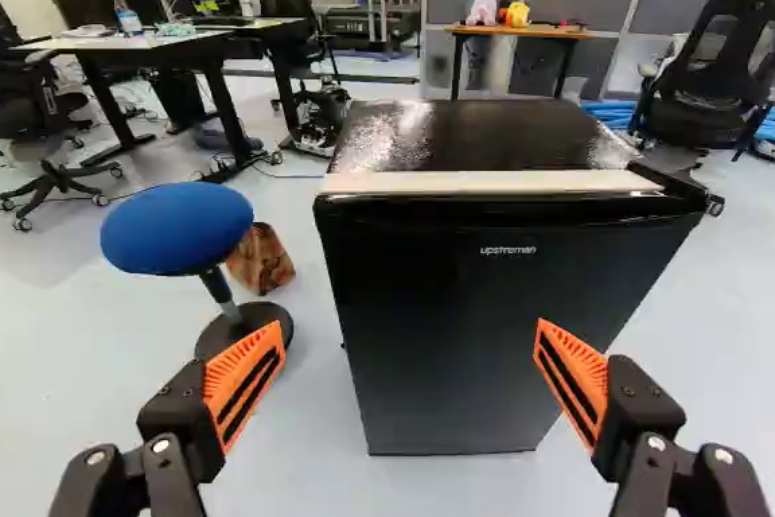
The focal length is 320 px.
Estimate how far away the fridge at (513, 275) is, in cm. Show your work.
Real size ~ 45.4 cm
Edge pixels: (330, 280), (663, 271)
Size in pixels = sqrt((663 - 330)**2 + (280 - 271)**2) = 333 px
Distance from the camera = focal length * real size / size in pixels = 320 * 45.4 / 333 = 43.6 cm
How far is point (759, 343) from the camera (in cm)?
113.7
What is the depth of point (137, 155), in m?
2.478
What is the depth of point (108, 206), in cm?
188.4
